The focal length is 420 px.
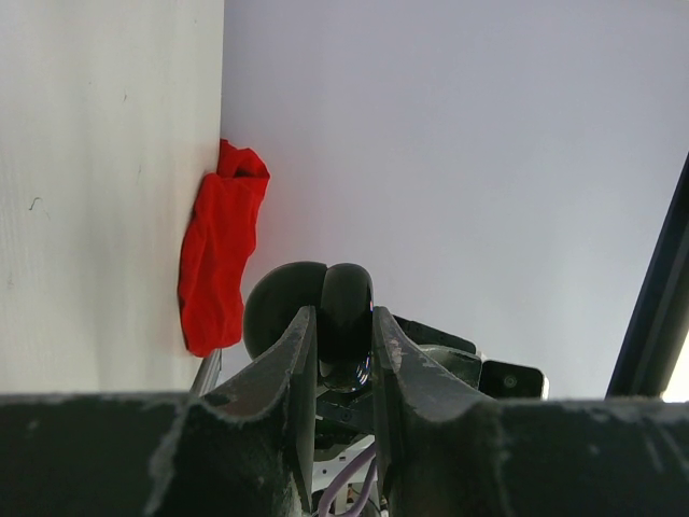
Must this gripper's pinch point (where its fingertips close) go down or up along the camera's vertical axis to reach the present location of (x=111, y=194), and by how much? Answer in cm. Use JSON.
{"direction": "up", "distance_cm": 6.0}

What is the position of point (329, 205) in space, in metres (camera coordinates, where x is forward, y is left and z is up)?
(0.775, 0.039, 0.096)

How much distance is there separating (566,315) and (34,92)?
3.150 feet

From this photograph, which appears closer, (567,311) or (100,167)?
(100,167)

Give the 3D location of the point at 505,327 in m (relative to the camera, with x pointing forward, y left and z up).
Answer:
(0.891, -0.328, -0.150)

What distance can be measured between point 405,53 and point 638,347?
3.002ft

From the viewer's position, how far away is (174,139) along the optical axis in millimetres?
403

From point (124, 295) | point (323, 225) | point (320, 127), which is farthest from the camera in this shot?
point (323, 225)

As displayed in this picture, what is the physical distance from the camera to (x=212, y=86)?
0.567 meters

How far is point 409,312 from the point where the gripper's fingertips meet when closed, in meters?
0.717

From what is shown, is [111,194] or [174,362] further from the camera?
[174,362]

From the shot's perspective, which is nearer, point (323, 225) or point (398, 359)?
point (398, 359)

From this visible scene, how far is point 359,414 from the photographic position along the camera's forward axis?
23.6 cm

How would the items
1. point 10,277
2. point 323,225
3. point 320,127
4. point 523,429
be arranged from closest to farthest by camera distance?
1. point 523,429
2. point 10,277
3. point 320,127
4. point 323,225

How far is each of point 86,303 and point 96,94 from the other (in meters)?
0.120

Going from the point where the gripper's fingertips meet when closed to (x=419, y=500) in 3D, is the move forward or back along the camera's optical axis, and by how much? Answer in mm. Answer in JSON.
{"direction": "back", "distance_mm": 94}

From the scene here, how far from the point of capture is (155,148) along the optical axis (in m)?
0.349

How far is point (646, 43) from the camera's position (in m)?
0.759

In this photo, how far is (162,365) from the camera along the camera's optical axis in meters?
0.422

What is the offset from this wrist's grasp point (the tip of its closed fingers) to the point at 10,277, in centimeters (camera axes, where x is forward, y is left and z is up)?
(2.3, 13.9, 1.1)

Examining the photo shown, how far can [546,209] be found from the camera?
82.6cm

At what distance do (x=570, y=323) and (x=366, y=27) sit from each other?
2.383ft

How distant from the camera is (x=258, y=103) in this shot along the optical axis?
712 millimetres

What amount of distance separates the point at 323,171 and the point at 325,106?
11.3 cm

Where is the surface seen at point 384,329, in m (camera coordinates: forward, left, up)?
(0.117, -0.009, -0.020)

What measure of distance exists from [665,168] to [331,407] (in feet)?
3.010

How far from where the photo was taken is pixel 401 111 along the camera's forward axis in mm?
743
